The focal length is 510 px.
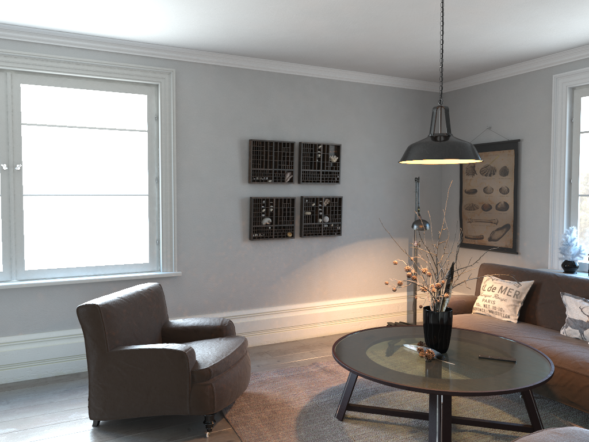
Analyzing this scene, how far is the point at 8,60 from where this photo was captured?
389 cm

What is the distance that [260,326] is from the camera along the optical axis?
16.2 ft

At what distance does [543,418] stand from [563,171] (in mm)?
2317

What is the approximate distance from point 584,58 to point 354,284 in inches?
118

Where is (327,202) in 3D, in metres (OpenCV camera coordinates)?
(0.34, -0.16, 5.21)

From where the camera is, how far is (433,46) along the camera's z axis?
4385 millimetres

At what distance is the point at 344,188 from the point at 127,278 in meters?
2.36

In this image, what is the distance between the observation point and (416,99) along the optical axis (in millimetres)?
5779

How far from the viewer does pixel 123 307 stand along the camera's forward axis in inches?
131

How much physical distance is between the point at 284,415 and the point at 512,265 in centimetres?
301

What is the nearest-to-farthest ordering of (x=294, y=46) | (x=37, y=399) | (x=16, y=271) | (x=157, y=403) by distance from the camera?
(x=157, y=403), (x=37, y=399), (x=16, y=271), (x=294, y=46)

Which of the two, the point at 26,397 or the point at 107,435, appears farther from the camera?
the point at 26,397

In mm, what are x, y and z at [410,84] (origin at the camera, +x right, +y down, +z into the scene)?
(1301, -1482, 5695)

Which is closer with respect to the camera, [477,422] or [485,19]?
[477,422]

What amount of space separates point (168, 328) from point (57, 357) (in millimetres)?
1109

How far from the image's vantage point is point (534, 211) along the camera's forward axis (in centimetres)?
492

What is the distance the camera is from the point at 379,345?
10.9 feet

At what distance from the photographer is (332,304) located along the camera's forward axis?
5.34m

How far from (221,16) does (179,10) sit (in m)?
0.30

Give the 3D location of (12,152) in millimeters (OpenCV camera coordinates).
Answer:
(-2200, -511, 3986)

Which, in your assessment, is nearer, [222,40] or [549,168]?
[222,40]

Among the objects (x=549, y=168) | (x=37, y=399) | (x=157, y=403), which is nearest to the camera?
(x=157, y=403)

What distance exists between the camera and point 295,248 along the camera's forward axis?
5.14 metres
